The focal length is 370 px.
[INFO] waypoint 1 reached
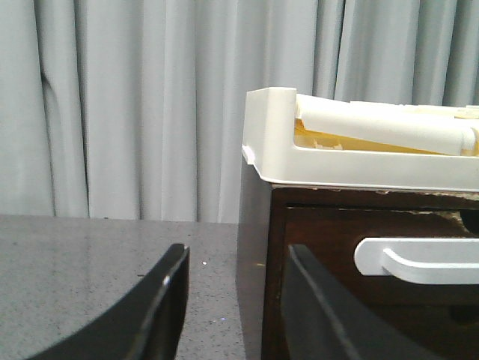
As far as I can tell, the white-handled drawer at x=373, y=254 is two hundred eighty-seven millimetres from the camera.
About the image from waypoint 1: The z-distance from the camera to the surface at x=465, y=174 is two hundred ninety-four millimetres.
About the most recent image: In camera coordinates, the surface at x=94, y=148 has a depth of eight hundred four millimetres.
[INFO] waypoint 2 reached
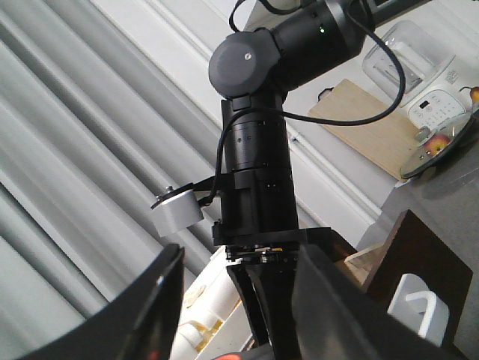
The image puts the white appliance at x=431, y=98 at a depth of one thousand eighty-two millimetres.
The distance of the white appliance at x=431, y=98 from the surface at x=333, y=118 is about three hundred five millimetres.
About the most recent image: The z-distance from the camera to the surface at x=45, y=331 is seven hundred forty-seven millimetres.
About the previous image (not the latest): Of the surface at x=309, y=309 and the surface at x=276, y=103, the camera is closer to the surface at x=309, y=309.
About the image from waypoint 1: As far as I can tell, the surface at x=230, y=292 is five hundred forty-seven millimetres from the camera.
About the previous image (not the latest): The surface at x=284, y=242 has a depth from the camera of two hundred eighty-four millimetres.
